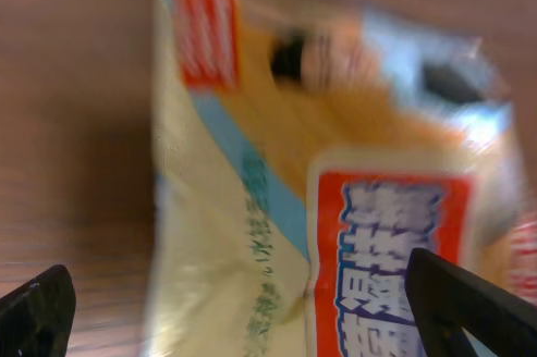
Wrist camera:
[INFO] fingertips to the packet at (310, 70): 11 centimetres.
